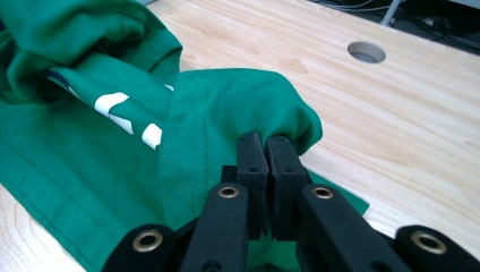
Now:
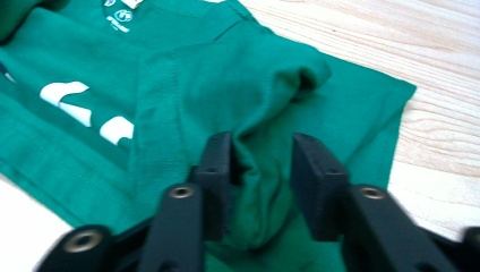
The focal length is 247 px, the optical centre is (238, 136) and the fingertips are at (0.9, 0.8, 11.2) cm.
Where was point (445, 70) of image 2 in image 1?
[399, 184]
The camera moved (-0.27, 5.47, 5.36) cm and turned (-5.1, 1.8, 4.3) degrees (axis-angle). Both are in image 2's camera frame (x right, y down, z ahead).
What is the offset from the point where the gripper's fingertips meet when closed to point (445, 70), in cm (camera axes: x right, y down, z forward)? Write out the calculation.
Match in image 1: (399, 184)
Lens distortion: small
Corrected for the turn = (399, 184) rotated by (5.1, -1.8, -4.3) degrees = (389, 149)
Shift in y = 149 - 70 = 79 px
Pixels from centre = 149 - 136 = 13 px
Depth = (focal length * move down - pixels from centre * move ahead) / shift = (247 * 5.47 - 13 * 5.36) / 79 = (1351.09 - 69.68) / 79 = 1281.41 / 79 = 16.2 cm
Right of the camera = (x - centre x) * depth / focal length = (445 - 238) * 16.2 / 247 = 13.6 cm
Down from the camera = (y - centre y) * depth / focal length = (70 - 136) * 16.2 / 247 = -4.3 cm
From the fingertips = (right, down, depth) - fingertips = (13.6, -4.3, 16.2) - (0.9, 0.8, 11.2) = (12.7, -5.1, 5.0) cm
Between the fingers? no
